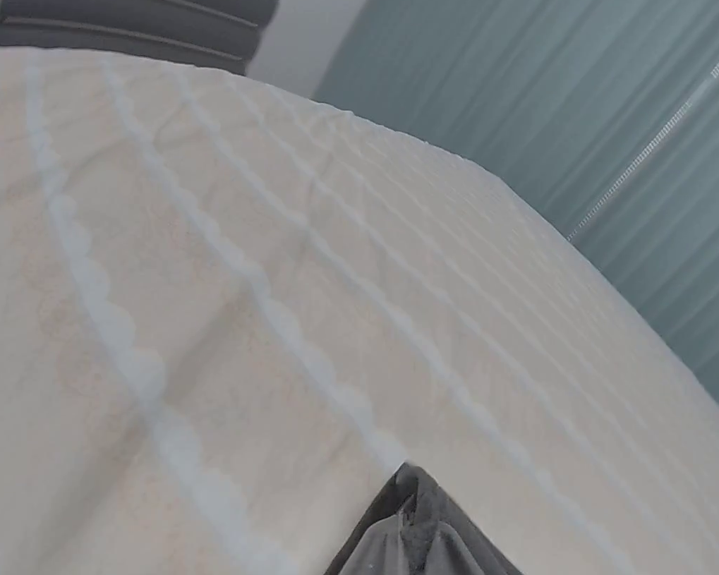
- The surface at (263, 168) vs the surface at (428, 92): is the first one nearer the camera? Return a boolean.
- true
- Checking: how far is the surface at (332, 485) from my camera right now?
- About 14 cm from the camera.
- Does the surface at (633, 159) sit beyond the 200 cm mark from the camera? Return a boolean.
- false
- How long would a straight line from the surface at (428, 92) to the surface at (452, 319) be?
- Estimated: 169 cm.
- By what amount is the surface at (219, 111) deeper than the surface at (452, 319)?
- Around 8 cm, I think.
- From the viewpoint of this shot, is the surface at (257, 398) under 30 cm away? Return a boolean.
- true
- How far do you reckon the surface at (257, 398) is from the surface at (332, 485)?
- Roughly 5 cm in a straight line.
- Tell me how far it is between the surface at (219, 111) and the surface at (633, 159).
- ~146 cm
